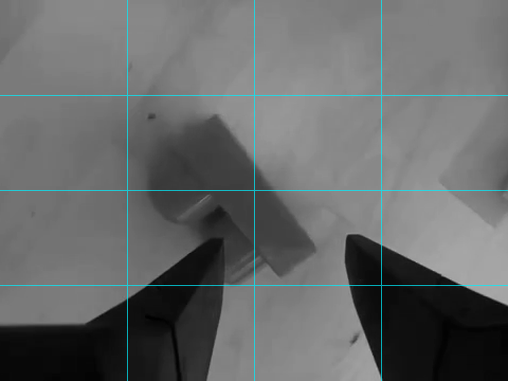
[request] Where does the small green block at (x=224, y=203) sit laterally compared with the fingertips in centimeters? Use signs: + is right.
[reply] -1.9
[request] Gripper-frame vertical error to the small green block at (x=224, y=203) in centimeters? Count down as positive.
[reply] -1.1
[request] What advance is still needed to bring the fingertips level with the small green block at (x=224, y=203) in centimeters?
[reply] 1.3
